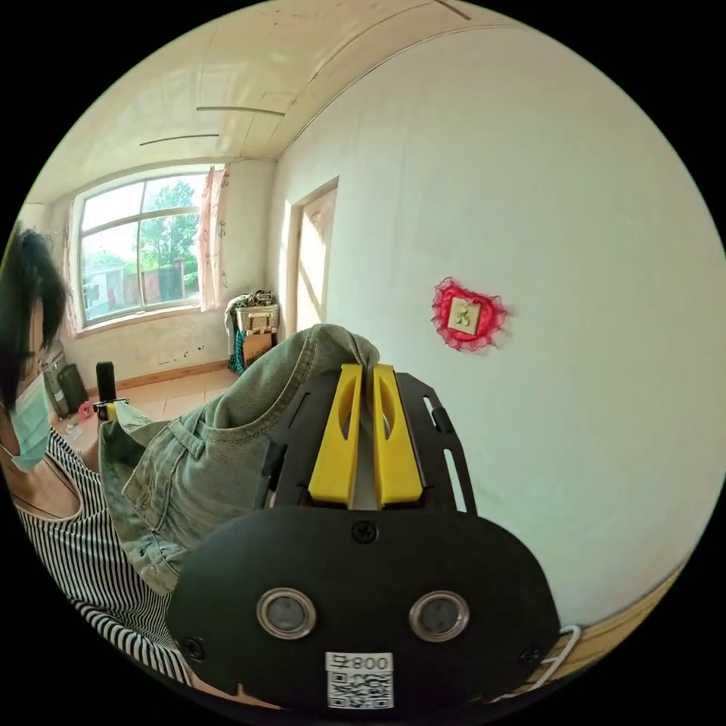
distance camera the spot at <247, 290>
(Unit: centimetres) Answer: 305cm
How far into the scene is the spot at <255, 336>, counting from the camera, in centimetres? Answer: 266cm
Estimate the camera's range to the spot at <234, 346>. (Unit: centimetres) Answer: 277cm
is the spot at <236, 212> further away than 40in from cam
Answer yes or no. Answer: yes
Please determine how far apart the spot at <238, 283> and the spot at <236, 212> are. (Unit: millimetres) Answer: 1206mm
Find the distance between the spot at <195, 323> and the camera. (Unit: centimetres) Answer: 286cm
